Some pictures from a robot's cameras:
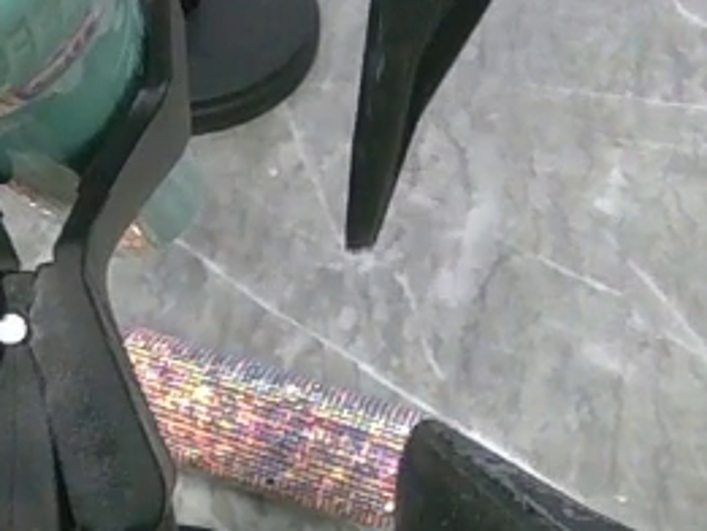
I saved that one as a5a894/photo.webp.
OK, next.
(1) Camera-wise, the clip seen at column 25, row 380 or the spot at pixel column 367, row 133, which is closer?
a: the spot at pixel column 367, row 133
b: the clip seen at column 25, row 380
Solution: b
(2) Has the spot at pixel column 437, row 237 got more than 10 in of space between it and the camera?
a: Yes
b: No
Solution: a
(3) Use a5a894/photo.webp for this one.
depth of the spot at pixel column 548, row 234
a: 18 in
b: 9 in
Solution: a
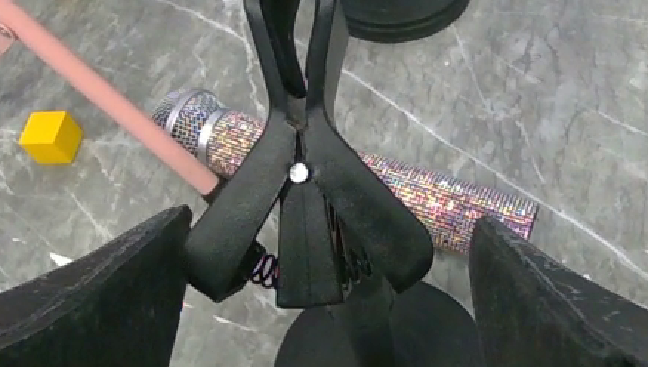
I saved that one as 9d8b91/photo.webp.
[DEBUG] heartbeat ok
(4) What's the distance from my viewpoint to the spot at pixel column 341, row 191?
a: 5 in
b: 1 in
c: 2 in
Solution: a
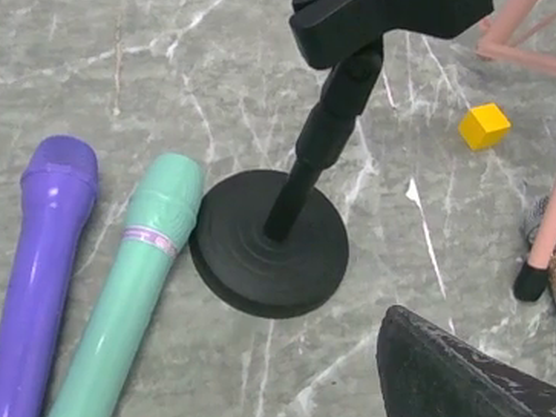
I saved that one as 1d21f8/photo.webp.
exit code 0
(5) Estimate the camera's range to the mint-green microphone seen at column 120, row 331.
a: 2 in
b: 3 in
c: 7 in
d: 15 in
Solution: d
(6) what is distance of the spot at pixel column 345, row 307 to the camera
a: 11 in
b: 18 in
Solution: b
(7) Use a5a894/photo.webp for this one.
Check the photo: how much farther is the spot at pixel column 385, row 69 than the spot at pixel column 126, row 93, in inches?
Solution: 2 in.
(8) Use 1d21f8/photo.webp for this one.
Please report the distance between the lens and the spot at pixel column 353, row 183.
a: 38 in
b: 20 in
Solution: b
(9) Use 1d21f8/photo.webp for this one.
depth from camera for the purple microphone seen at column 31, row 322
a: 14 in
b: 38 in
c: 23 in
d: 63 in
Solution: a
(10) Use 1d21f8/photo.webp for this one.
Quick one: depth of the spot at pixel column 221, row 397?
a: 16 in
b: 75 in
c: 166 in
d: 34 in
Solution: a
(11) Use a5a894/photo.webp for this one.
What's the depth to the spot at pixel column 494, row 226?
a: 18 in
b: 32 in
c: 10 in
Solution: a
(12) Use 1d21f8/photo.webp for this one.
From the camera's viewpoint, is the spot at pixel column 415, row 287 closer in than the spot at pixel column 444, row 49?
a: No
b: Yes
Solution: b
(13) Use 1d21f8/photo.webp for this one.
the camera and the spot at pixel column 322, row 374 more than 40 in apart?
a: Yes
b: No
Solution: b
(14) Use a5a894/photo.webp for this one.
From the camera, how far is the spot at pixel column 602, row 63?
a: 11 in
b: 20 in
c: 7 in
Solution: b
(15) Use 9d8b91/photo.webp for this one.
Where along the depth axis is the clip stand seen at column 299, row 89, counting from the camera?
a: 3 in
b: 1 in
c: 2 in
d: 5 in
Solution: d
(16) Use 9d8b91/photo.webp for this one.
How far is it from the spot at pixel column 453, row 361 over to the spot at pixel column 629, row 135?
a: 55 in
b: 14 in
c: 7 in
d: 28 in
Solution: c
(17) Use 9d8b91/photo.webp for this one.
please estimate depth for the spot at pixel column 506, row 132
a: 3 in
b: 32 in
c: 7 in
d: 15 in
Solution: d
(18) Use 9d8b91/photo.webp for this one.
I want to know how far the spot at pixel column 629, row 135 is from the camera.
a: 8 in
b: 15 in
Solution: b
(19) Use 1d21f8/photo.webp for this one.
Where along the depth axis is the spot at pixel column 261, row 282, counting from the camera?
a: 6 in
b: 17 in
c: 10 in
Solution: b
